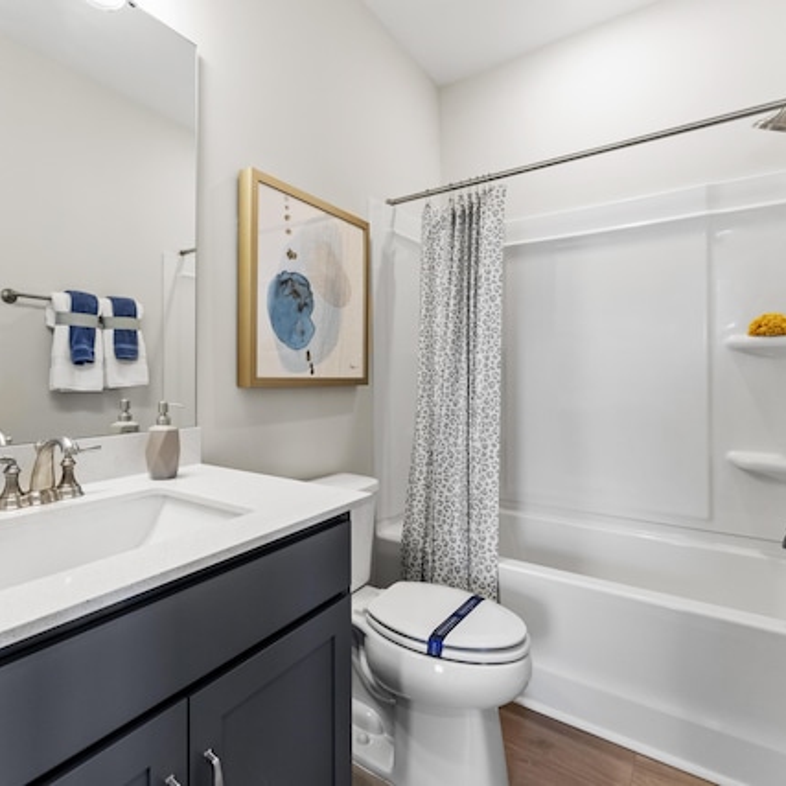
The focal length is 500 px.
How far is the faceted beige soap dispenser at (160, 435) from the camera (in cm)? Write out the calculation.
Endpoints: (162, 401), (162, 480)
Physical size ≈ 18.9 cm
Size in pixels = 480 − 401 = 79 px
Depth = focal length × physical size / size in pixels = 500 × 18.9 / 79 = 119.6 cm
